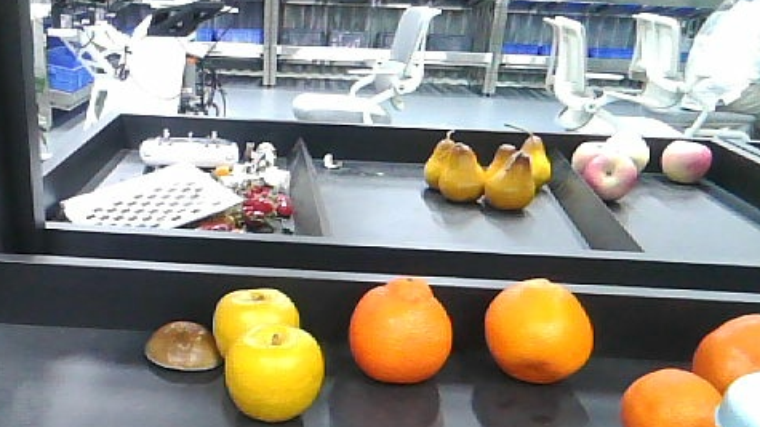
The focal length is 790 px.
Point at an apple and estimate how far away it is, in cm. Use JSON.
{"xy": [687, 160], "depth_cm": 140.0}
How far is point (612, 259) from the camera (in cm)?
85.6
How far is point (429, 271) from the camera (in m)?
0.873
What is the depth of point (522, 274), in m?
0.868
